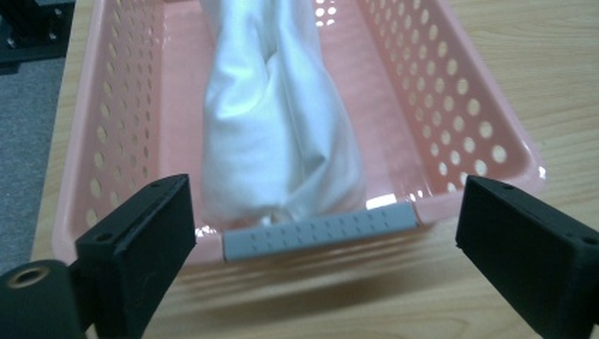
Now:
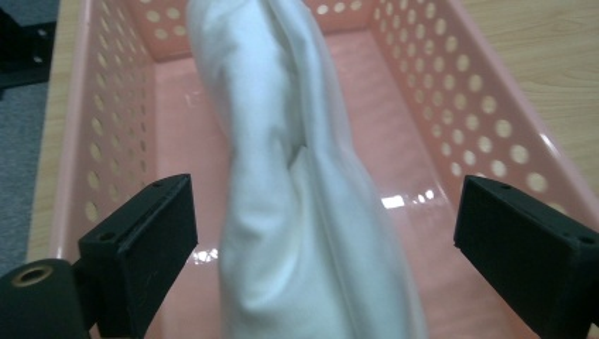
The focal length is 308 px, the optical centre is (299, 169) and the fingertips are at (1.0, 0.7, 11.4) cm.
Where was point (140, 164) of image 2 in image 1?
[147, 82]
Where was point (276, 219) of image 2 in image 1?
[247, 71]
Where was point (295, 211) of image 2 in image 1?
[265, 77]
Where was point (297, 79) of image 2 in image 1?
out of view
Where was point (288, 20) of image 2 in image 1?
out of view
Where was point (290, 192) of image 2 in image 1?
[262, 65]
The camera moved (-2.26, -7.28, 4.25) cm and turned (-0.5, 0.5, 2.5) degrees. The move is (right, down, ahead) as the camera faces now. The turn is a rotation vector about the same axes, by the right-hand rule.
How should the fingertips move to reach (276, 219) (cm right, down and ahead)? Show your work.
Same point in image 1: (247, 71)
Lens distortion: small
Without the rotation = (247, 71) rotated by (0.5, -0.5, -2.5) degrees = (240, 70)
Disparity in y = 70 − 219 = -149 px
Pixels from centre = 70 − 169 = -99 px
Depth = (focal length × move down − pixels from centre × move ahead) ÷ disparity = (308 × (-7.28) − (-99) × 4.25) ÷ (-149) = (-2242.24 − (-420.75)) ÷ (-149) = -1821.49 ÷ (-149) = 12.2 cm
Right of the camera = (x − centre x) × depth ÷ focal length = (276 − 299) × 12.2 ÷ 308 = -0.9 cm
Down from the camera = (y − centre y) × depth ÷ focal length = (219 − 169) × 12.2 ÷ 308 = 2.0 cm
Offset = (right, down, depth) − fingertips = (-0.9, 2.0, 12.2) − (1.0, 0.7, 11.4) = (-1.9, 1.3, 0.8) cm
If I closed now, would that point be between the fingertips? maybe
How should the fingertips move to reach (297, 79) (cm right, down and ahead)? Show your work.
Same point in image 1: out of view, so can't triangulate
Estimated depth ≈ 15.3 cm
Right of the camera = (x − centre x) × depth ÷ focal length = (297 − 299) × 15.3 ÷ 308 = -0.1 cm
Down from the camera = (y − centre y) × depth ÷ focal length = (79 − 169) × 15.3 ÷ 308 = -4.5 cm
Offset = (right, down, depth) − fingertips = (-0.1, -4.5, 15.3) − (1.0, 0.7, 11.4) = (-1.1, -5.2, 3.9) cm
If I closed now, would that point be between the fingertips? no
